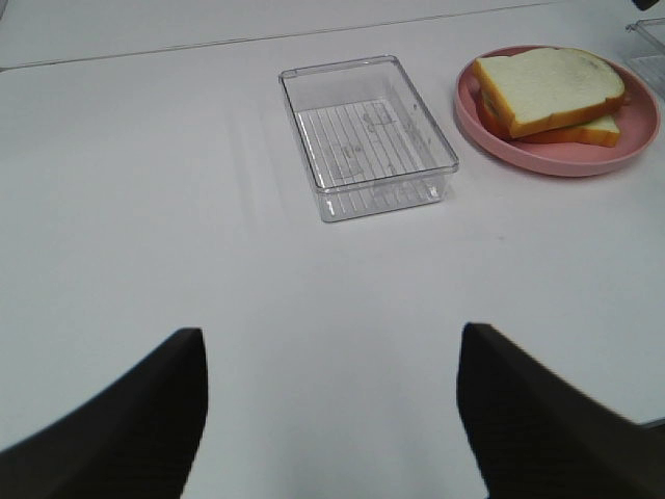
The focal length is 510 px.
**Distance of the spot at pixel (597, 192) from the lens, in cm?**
50.3 centimeters

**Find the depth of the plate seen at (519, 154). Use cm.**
50.6 centimeters

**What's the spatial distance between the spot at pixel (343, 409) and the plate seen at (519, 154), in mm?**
302 millimeters

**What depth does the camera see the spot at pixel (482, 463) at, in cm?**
10.7 centimeters

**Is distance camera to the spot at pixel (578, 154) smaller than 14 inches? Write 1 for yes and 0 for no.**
0

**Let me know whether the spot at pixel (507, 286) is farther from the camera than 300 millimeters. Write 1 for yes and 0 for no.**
1

